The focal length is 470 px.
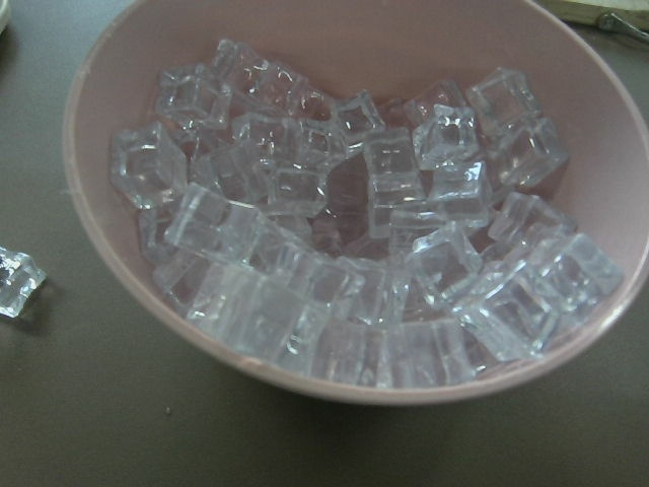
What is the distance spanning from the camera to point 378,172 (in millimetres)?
213

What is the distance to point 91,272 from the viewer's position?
0.731 ft

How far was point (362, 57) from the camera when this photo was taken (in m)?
0.238

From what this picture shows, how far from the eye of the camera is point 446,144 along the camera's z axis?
0.680ft

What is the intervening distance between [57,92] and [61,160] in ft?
0.171

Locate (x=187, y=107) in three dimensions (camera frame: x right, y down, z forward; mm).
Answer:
(-58, -59, 200)

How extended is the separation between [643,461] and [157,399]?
0.211 metres

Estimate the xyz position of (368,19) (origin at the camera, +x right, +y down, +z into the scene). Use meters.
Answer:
(0.021, -0.112, 0.232)

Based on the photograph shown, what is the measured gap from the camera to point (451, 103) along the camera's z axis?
8.67 inches

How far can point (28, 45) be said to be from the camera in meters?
0.293

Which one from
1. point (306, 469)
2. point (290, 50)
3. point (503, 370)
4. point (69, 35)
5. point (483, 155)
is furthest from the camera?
point (69, 35)

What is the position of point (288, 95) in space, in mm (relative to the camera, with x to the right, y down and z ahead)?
(-17, -71, 223)

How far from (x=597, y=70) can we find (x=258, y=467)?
0.211 meters

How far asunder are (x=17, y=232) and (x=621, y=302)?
254 millimetres

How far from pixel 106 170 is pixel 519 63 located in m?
0.181

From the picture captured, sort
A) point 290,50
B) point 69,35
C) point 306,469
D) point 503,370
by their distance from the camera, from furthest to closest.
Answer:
point 69,35
point 290,50
point 306,469
point 503,370

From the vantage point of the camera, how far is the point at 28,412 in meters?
0.191

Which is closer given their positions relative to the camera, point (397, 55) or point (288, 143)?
point (288, 143)

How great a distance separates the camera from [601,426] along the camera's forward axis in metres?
0.209

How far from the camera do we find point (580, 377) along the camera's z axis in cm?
21.9

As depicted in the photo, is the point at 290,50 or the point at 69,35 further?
the point at 69,35

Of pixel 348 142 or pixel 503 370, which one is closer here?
pixel 503 370

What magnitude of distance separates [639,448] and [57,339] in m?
0.260
